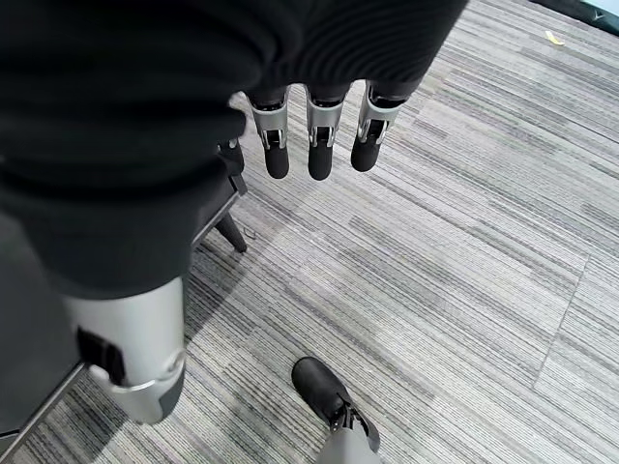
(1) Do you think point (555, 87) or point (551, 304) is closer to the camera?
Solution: point (551, 304)
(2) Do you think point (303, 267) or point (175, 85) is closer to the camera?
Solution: point (175, 85)
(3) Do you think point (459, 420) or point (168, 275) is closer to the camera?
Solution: point (168, 275)
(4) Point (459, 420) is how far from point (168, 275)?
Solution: 24.1 inches
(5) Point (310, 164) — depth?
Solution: 7.3 inches
